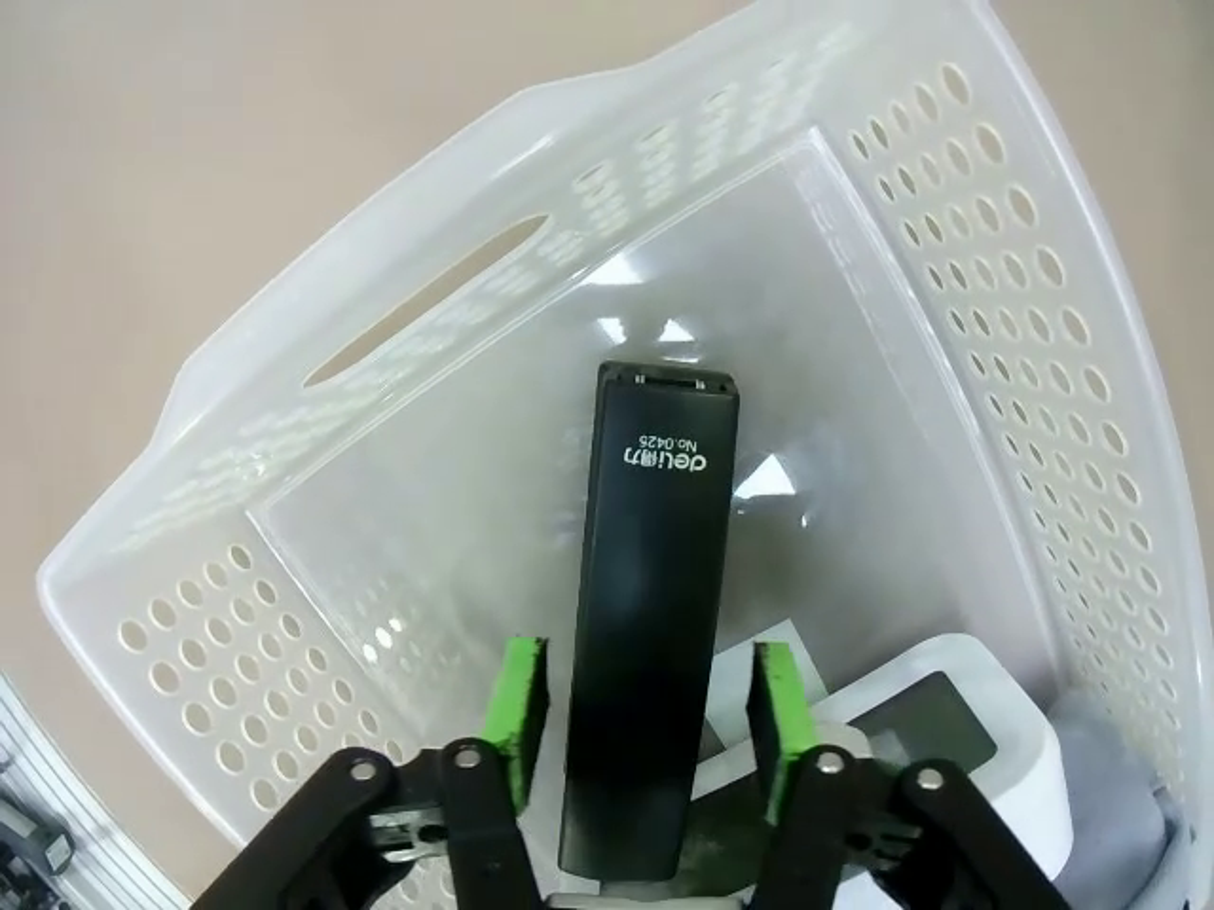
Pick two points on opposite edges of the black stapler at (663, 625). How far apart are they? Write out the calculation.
Actual size ≈ 3.0 cm
Endpoints: (578, 618), (716, 630)
Size in the image = √((716 − 578)² + (630 − 618)²) = 139 px
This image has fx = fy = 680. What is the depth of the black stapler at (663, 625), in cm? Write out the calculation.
Depth = focal length × actual size / size in the image = 680 × 3.0 / 139 = 14.7 cm
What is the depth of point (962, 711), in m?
0.15
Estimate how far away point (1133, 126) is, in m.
0.14
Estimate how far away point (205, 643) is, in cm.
14.5
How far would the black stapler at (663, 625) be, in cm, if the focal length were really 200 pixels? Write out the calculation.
Depth = focal length × actual size / size in the image = 200 × 3.0 / 139 = 4.3 cm
